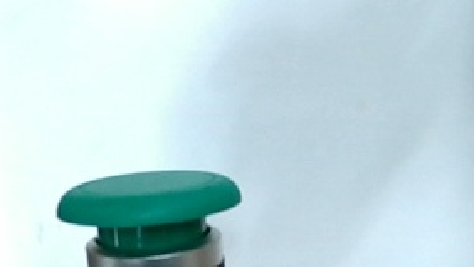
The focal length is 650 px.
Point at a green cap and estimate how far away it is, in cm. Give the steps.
Location: (145, 214)
Edge pixels: (57, 214), (210, 214)
Size in pixels = 210 - 57 = 153 px
True size ≈ 3.2 cm
Distance from the camera = focal length · true size / size in pixels = 650 · 3.2 / 153 = 13.6 cm
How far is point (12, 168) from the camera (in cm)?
22.0
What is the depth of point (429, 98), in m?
0.22
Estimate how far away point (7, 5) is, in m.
0.21
